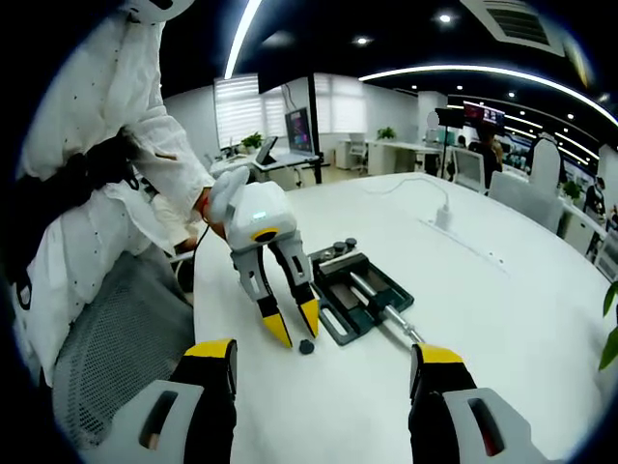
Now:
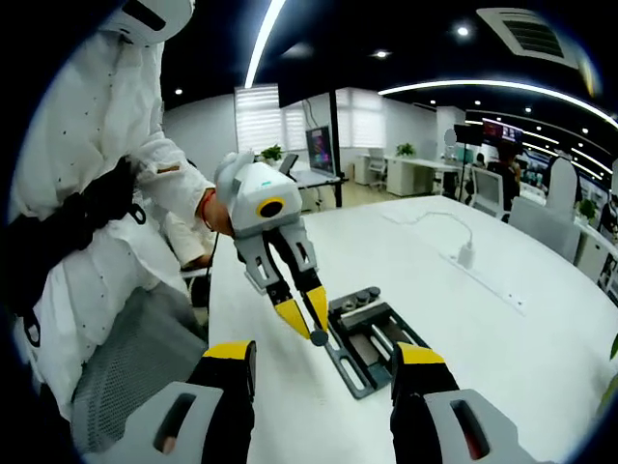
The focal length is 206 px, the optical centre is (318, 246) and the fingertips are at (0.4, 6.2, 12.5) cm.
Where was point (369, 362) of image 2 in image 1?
[349, 306]
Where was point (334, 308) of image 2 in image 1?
[314, 260]
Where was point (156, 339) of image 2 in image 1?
[142, 301]
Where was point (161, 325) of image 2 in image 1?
[147, 287]
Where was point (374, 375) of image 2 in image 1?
[356, 319]
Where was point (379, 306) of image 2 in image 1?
[356, 256]
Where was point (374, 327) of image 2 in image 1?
[352, 274]
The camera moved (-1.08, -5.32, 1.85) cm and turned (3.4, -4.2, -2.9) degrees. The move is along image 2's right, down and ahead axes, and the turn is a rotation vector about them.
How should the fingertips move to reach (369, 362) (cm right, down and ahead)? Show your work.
In image 1: (349, 306)
Lens distortion: too large to triangulate
Estimated depth ~ 23.0 cm
Right of the camera ~ 6.6 cm
Down from the camera ~ 14.9 cm
From the fingertips = (right, down, depth) - fingertips = (6.6, 14.9, 23.0) - (0.4, 6.2, 12.5) = (6.2, 8.7, 10.5) cm
Between the fingers? no
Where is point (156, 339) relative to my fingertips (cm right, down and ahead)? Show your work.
In image 1: (142, 301)
Lens distortion: too large to triangulate
Estimated depth ~ 19.8 cm
Right of the camera ~ -22.4 cm
Down from the camera ~ 12.9 cm
From the fingertips = (right, down, depth) - fingertips = (-22.4, 12.9, 19.8) - (0.4, 6.2, 12.5) = (-22.8, 6.7, 7.3) cm
Between the fingers? no
